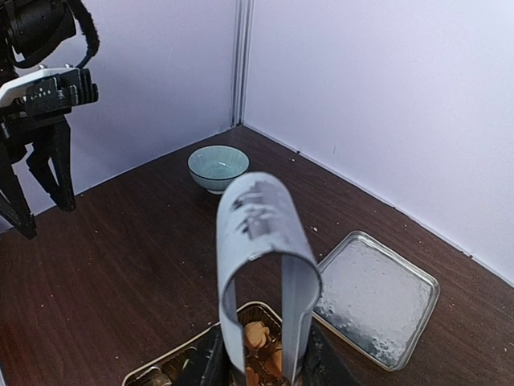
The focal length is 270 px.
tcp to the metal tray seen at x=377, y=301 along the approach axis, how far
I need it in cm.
About 19.2 cm, forward only.
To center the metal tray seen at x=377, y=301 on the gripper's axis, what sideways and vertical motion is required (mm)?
It's 167 mm right and 199 mm down.
